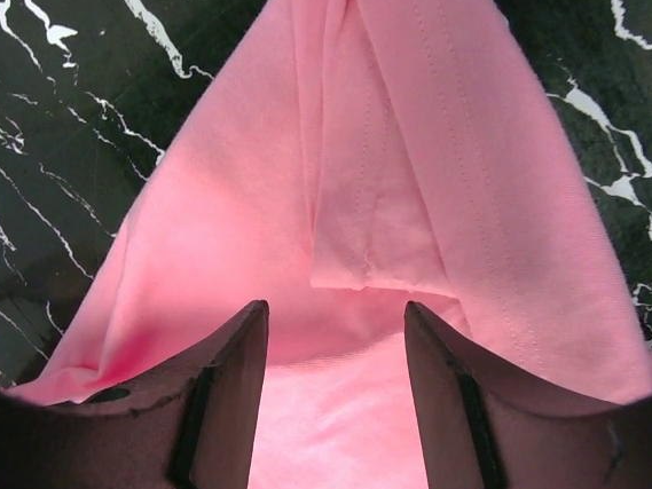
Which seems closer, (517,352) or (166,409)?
(166,409)

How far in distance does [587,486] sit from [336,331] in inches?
5.81

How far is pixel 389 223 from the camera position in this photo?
0.161m

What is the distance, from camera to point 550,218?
0.138 meters

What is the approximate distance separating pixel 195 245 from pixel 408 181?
0.300ft

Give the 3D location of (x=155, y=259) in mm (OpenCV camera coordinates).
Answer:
(-71, 6, 190)

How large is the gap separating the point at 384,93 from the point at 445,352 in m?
0.088

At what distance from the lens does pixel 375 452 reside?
0.221m

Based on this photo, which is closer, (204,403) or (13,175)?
(204,403)

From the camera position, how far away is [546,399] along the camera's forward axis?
68 millimetres

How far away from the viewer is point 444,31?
13.3 centimetres

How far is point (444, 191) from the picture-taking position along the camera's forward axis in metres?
0.149

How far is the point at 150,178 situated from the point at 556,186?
0.486 feet

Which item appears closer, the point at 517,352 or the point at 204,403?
the point at 204,403

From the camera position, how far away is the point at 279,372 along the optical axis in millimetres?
204

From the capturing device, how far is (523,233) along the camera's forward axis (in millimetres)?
142

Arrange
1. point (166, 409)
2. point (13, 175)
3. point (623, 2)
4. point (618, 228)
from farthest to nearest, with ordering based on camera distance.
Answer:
point (13, 175)
point (618, 228)
point (623, 2)
point (166, 409)

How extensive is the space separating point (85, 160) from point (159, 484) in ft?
0.554

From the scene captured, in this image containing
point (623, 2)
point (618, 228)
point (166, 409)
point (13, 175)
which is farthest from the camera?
point (13, 175)

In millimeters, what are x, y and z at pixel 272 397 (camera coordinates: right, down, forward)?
(-26, 74, 216)

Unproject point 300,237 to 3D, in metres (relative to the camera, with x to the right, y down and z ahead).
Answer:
(-0.010, -0.003, 0.179)

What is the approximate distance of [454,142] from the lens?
0.143 meters

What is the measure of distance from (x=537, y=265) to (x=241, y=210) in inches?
4.33
